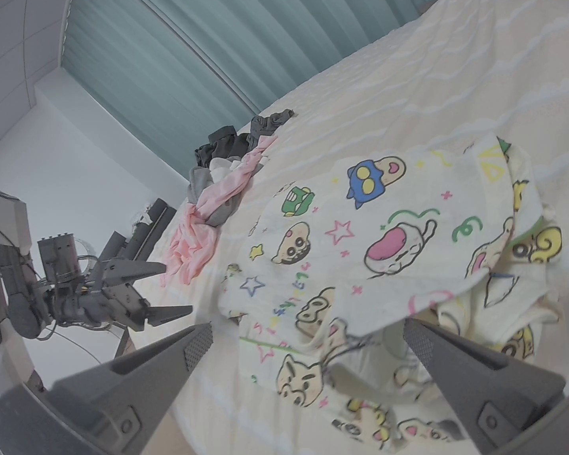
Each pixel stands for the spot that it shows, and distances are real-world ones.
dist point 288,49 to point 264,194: 1.306 m
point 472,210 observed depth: 0.096 m
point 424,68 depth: 0.263 m
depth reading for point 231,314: 0.233 m
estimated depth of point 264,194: 0.409 m
